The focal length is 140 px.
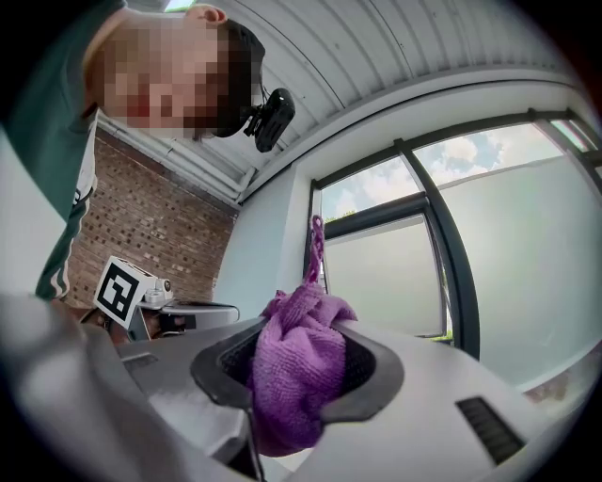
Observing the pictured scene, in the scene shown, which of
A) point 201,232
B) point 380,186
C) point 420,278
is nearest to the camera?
point 420,278

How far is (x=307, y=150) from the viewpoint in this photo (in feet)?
4.03

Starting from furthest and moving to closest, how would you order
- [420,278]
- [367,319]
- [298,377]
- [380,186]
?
1. [380,186]
2. [367,319]
3. [420,278]
4. [298,377]

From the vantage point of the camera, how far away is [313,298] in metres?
0.09

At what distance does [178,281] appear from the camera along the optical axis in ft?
3.86

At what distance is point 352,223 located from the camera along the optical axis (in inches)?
36.53

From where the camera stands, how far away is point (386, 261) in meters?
0.84

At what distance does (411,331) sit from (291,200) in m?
1.24

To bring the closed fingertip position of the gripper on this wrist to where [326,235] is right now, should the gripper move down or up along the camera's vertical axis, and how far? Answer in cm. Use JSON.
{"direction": "up", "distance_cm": 12.5}

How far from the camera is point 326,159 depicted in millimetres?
1209

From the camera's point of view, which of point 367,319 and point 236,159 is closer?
point 367,319

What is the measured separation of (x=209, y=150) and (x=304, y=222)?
1.57m

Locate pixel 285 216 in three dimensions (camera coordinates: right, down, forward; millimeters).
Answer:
(-119, -206, 1016)

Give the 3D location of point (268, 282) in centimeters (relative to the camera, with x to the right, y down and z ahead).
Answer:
(-20.3, 23.0, 84.0)

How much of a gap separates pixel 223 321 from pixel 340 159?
4.743ft

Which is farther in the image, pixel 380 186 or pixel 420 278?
pixel 380 186

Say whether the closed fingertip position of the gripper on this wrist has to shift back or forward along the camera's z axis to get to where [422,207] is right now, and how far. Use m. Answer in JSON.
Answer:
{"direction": "forward", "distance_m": 0.555}

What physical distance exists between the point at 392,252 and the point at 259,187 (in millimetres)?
1722

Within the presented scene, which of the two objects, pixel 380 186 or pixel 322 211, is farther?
pixel 322 211

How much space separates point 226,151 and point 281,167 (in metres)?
0.78

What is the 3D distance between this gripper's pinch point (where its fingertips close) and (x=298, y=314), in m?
0.02

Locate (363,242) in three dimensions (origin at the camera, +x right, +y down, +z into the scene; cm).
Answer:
(43.7, -2.0, 95.9)

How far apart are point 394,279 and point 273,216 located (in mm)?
1000

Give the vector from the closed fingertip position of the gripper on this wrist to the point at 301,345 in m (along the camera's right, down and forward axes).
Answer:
(0.007, 0.000, -0.041)

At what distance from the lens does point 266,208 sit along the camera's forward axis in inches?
51.73

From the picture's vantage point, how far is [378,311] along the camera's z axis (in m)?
0.82

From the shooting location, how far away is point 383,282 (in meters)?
0.83
